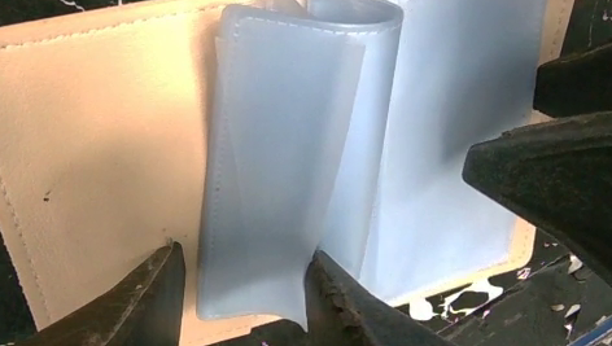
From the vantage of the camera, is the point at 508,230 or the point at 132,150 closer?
the point at 132,150

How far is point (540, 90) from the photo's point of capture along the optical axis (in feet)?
0.551

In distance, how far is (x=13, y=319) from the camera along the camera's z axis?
0.137m

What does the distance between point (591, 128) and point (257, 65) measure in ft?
0.230

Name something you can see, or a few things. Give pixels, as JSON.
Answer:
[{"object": "clear sleeves", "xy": [280, 134]}]

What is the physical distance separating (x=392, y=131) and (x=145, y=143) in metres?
0.065

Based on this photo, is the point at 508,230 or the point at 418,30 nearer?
the point at 418,30

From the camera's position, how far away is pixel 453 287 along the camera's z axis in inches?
8.22

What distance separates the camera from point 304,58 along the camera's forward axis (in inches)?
4.53

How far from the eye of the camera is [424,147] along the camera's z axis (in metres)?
0.161

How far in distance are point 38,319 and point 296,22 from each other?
9.8 cm

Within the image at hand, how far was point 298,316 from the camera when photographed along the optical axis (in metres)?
0.155

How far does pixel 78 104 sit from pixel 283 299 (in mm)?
74

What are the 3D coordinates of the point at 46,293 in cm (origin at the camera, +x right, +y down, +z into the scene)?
(-6.6, 3.0, 13.4)

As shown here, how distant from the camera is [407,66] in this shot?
14.6 cm

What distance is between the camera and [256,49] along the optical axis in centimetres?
11.7

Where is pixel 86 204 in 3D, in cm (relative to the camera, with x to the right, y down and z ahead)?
(-5.2, 0.7, 12.8)

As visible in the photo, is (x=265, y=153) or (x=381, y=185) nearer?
(x=265, y=153)
